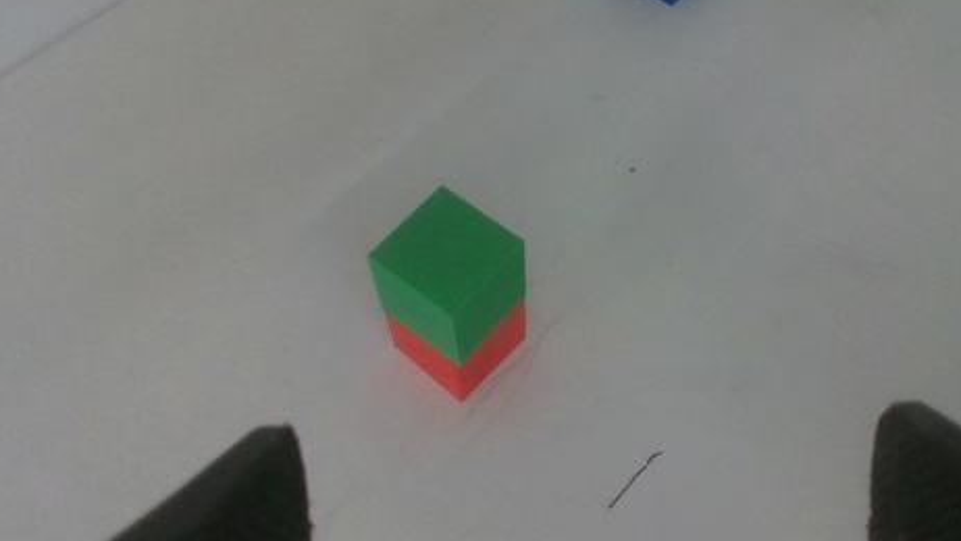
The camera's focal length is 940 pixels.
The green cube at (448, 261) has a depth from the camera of 41.8 centimeters.
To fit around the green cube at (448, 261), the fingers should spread 6.6 centimeters.
